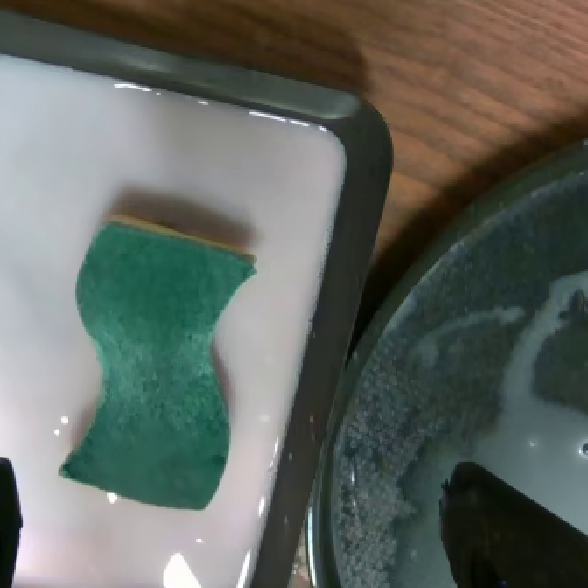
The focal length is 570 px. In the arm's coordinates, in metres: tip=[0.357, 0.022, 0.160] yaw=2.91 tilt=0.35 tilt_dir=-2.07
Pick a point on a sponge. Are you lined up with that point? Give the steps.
Sponge: pixel (160, 280)
Going straight down, the gripper lands at: (196, 330)
Error right in the picture ≈ -0.015 m
Error up in the picture ≈ 0.021 m
Picture right, in the arm's axes = (cos(yaw), sin(yaw)) = (cos(2.91), sin(2.91)) = (-0.973, 0.230)
Picture up, in the arm's axes = (-sin(yaw), cos(yaw)) = (-0.230, -0.973)
Move = error right × picture right + error up × picture up = -0.015 × (-0.973, 0.230) + 0.021 × (-0.230, -0.973) = (0.010, -0.024) m
Goal = tip + move = (0.357, 0.022) + (0.010, -0.024) = (0.367, -0.002) m
Distance to move = √(0.010² + (-0.024)²) = 0.026 m
Lined up (within 0.02 m)? 0.026 ≥ 0.02, so no
